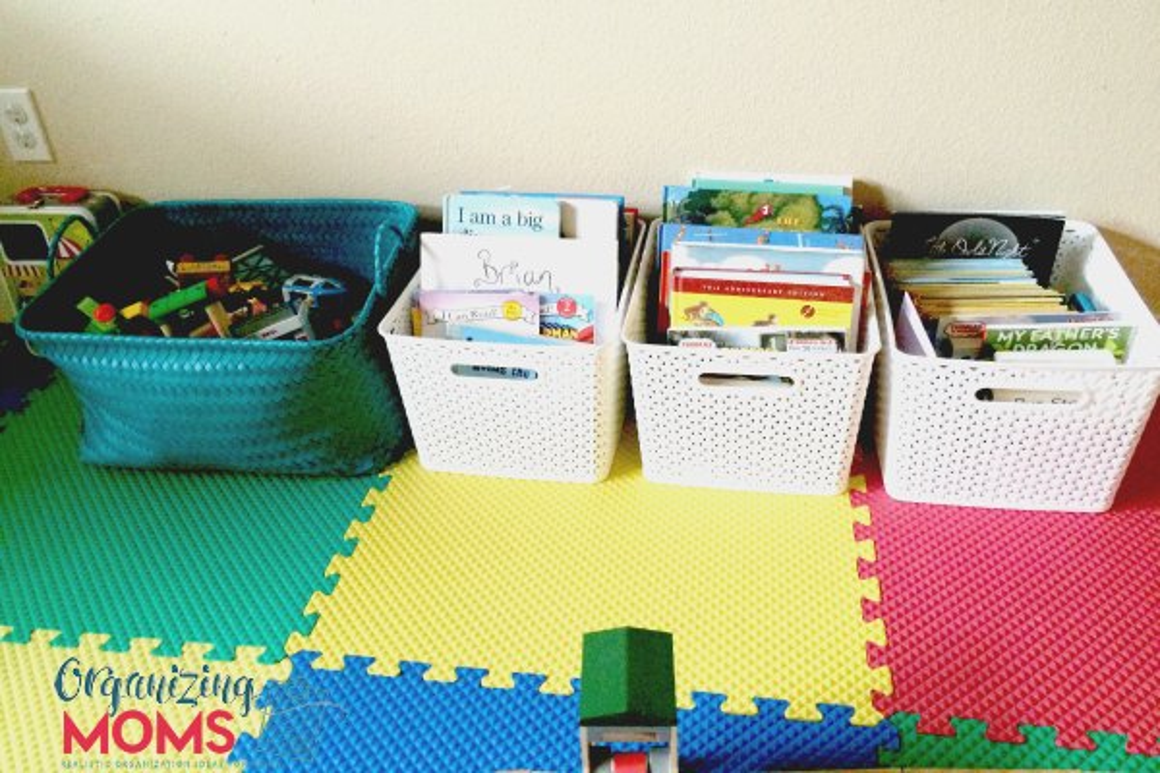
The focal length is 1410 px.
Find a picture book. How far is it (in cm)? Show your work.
Location: (754, 236)
Edge pixels: (658, 234), (863, 242)
Apparent size = √((863 − 658)² + (242 − 234)²) = 205 px
Actual size ≈ 24.0 cm
Depth = focal length × actual size ÷ apparent size = 1410 × 24.0 ÷ 205 = 165.1 cm
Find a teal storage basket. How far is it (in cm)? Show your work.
Location: (236, 373)
Edge pixels: (35, 350), (379, 339)
Apparent size = √((379 − 35)² + (350 − 339)²) = 344 px
Actual size ≈ 41.2 cm
Depth = focal length × actual size ÷ apparent size = 1410 × 41.2 ÷ 344 = 168.9 cm
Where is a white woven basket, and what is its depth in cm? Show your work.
Location: (745, 408)
Edge pixels: (633, 379), (855, 437)
Apparent size = √((855 − 633)² + (437 − 379)²) = 229 px
Actual size ≈ 26.1 cm
Depth = focal length × actual size ÷ apparent size = 1410 × 26.1 ÷ 229 = 160.7 cm
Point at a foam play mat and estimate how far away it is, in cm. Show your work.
Location: (608, 572)
Edge pixels: (335, 567), (874, 596)
Apparent size = √((874 − 335)² + (596 − 567)²) = 540 px
Actual size ≈ 60.2 cm
Depth = focal length × actual size ÷ apparent size = 1410 × 60.2 ÷ 540 = 157.2 cm
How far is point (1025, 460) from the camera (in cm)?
158.1
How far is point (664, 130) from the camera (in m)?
1.714
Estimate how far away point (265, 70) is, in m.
1.746
